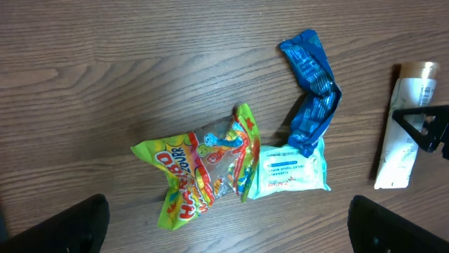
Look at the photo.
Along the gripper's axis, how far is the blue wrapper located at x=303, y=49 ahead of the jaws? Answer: 26.1 cm
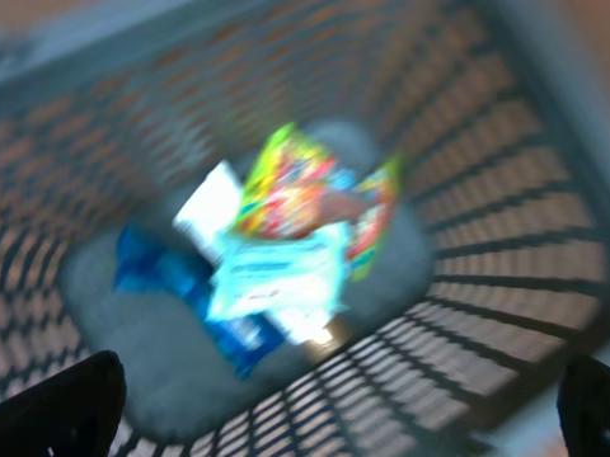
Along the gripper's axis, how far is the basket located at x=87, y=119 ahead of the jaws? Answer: 18.7 cm
